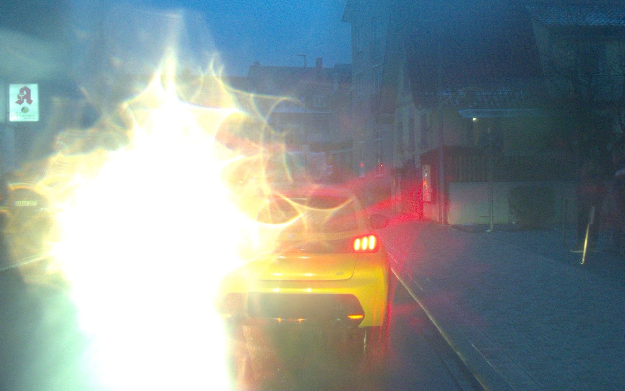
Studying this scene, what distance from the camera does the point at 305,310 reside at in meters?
8.73

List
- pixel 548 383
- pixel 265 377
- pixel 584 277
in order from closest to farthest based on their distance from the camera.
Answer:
1. pixel 548 383
2. pixel 265 377
3. pixel 584 277

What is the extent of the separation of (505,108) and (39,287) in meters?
22.1

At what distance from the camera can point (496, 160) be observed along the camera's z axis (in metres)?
30.8

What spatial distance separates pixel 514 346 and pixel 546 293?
3.97 metres

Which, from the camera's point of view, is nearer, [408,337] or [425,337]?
[408,337]

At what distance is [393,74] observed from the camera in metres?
48.2

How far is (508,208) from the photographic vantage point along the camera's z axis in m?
30.7

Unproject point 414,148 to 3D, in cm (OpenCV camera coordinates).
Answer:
(438, -180, 4709)

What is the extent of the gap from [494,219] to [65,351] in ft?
73.2

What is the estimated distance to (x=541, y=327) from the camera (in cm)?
1060

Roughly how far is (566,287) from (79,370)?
717cm

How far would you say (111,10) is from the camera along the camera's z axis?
37.5m

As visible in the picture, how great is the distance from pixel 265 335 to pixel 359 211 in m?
1.23

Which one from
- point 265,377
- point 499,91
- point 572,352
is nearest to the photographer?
point 265,377

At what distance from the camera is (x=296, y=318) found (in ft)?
28.7

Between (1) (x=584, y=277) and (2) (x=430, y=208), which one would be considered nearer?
(1) (x=584, y=277)

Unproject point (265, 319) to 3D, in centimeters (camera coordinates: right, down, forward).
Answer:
(-35, 99, 870)

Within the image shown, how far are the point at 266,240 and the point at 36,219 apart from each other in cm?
1677

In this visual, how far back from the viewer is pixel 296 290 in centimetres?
879

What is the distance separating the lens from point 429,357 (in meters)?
9.10

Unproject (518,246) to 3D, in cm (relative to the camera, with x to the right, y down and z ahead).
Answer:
(368, 97, 1979)

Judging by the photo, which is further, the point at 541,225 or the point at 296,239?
the point at 541,225
